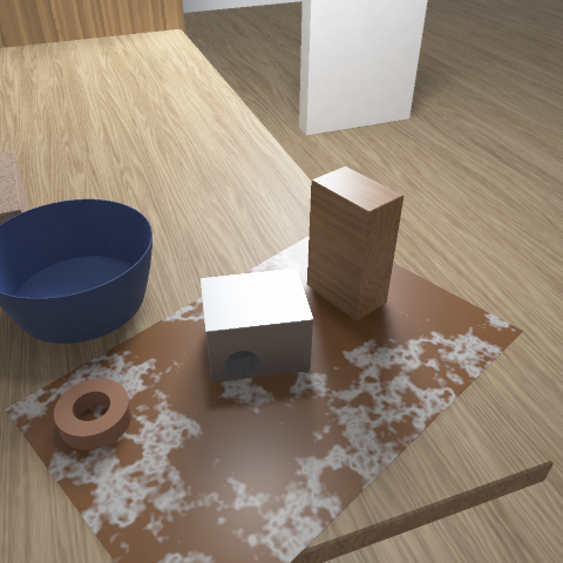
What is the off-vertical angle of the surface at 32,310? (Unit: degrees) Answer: 11
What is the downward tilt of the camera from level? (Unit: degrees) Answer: 39
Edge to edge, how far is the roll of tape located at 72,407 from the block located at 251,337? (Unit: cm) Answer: 8
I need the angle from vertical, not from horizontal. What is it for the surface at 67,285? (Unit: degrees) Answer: 90
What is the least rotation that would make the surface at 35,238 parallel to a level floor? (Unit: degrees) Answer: 76
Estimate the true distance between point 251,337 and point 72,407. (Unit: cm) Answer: 17
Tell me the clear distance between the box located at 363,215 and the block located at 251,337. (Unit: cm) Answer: 5
